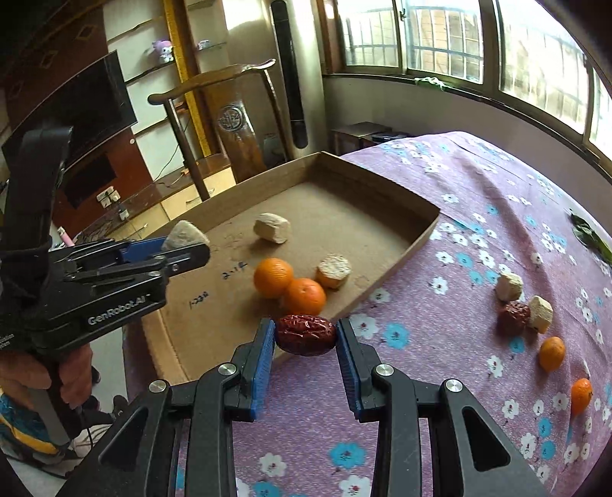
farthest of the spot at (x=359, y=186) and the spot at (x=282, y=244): spot at (x=359, y=186)
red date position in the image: (x=305, y=335)
